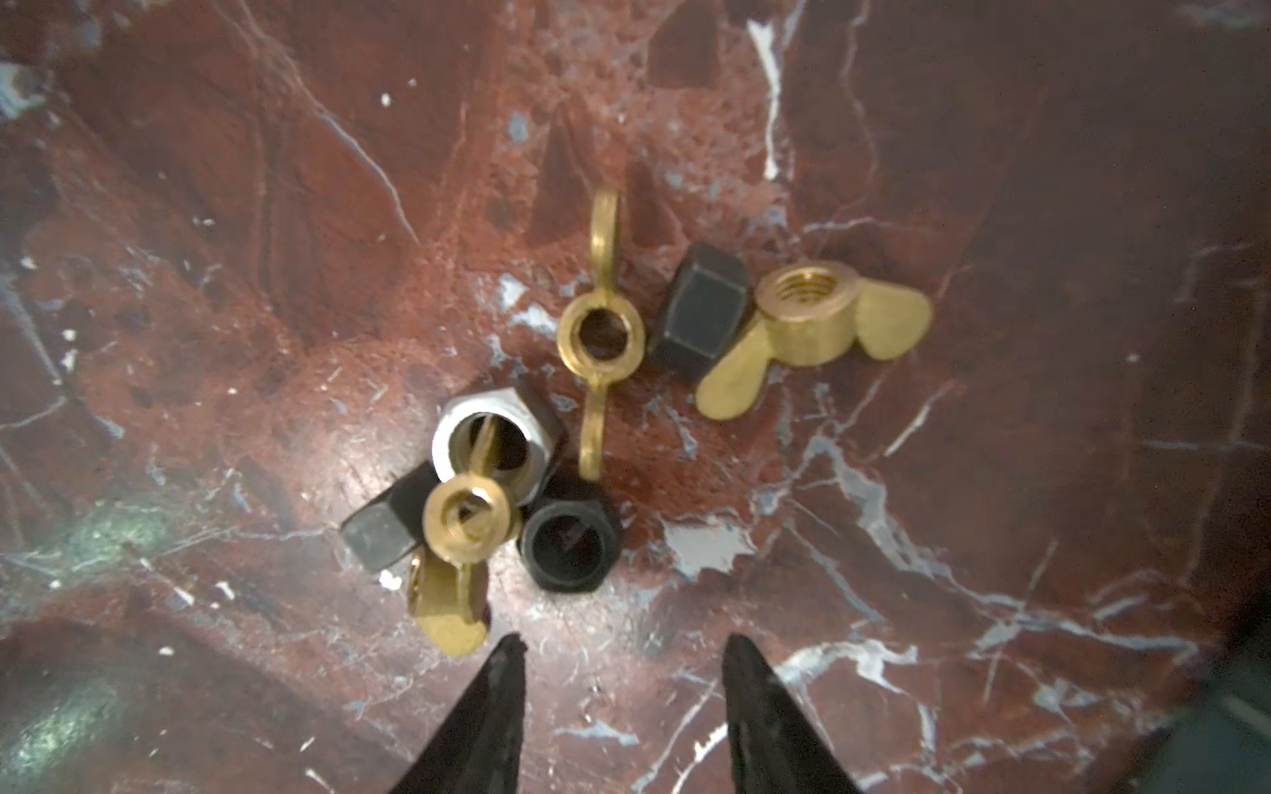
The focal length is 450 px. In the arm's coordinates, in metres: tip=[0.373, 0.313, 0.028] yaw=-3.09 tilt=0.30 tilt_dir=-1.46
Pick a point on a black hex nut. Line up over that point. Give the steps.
Black hex nut: at (567, 544)
Spot straight below the gripper: (627, 606)
Gap right in the picture ~ -0.013 m
Gap up in the picture ~ 0.019 m
Picture right, in the arm's axes = (cos(yaw), sin(yaw)) = (cos(-3.09), sin(-3.09)) = (-0.999, -0.052)
Picture up, in the arm's axes = (-sin(yaw), cos(yaw)) = (0.052, -0.999)
Move = gap right * picture right + gap up * picture up = -0.013 * (-0.999, -0.052) + 0.019 * (0.052, -0.999) = (0.014, -0.018) m
New position = tip + move = (0.373, 0.313) + (0.014, -0.018) = (0.387, 0.295) m
Distance to move = sqrt(0.014**2 + (-0.018)**2) = 0.023 m
Lined up before moving (within 0.02 m)? 0.023 >= 0.02, so no
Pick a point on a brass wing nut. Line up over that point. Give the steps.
Brass wing nut: at (468, 514)
Spot straight below the gripper: (627, 606)
Gap right in the picture ~ -0.030 m
Gap up in the picture ~ 0.031 m
Picture right, in the arm's axes = (cos(yaw), sin(yaw)) = (cos(-3.09), sin(-3.09)) = (-0.999, -0.052)
Picture up, in the arm's axes = (-sin(yaw), cos(yaw)) = (0.052, -0.999)
Move = gap right * picture right + gap up * picture up = -0.030 * (-0.999, -0.052) + 0.031 * (0.052, -0.999) = (0.032, -0.029) m
New position = tip + move = (0.373, 0.313) + (0.032, -0.029) = (0.405, 0.284) m
Distance to move = sqrt(0.032**2 + (-0.029)**2) = 0.043 m
Lined up before moving (within 0.02 m)? 0.043 >= 0.02, so no
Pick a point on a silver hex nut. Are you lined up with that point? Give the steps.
Silver hex nut: at (491, 441)
Spot straight below the gripper: (627, 606)
Gap right in the picture ~ -0.027 m
Gap up in the picture ~ 0.042 m
Picture right, in the arm's axes = (cos(yaw), sin(yaw)) = (cos(-3.09), sin(-3.09)) = (-0.999, -0.052)
Picture up, in the arm's axes = (-sin(yaw), cos(yaw)) = (0.052, -0.999)
Move = gap right * picture right + gap up * picture up = -0.027 * (-0.999, -0.052) + 0.042 * (0.052, -0.999) = (0.029, -0.041) m
New position = tip + move = (0.373, 0.313) + (0.029, -0.041) = (0.402, 0.272) m
Distance to move = sqrt(0.029**2 + (-0.041)**2) = 0.050 m
Lined up (within 0.02 m)? 0.050 >= 0.02, so no
